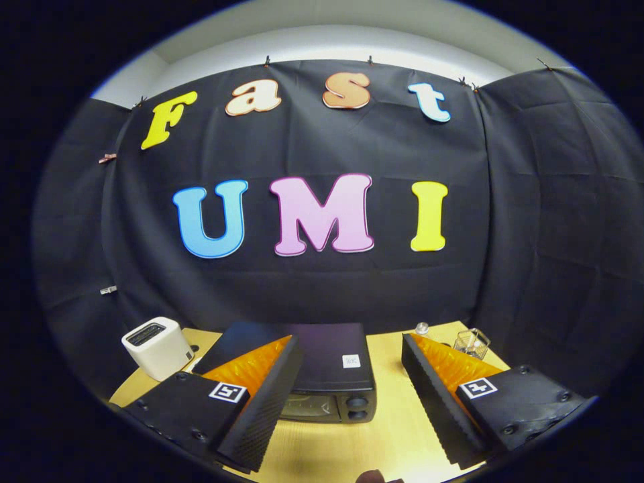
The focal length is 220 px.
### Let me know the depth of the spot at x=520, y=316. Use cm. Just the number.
64.7

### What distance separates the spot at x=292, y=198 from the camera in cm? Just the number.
78.9

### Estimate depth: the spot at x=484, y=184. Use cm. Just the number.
80.2

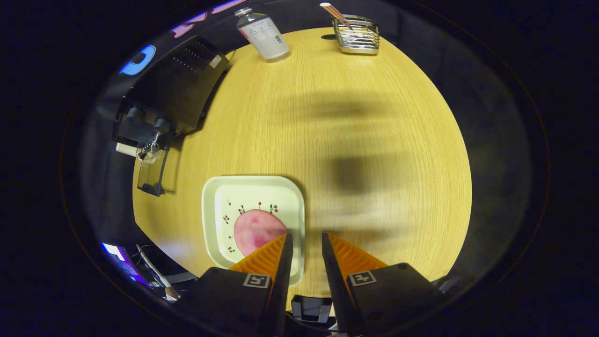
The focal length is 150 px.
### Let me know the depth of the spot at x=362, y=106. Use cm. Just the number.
16.4

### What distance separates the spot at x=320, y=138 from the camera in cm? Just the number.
17.7

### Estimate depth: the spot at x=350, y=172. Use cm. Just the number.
16.1

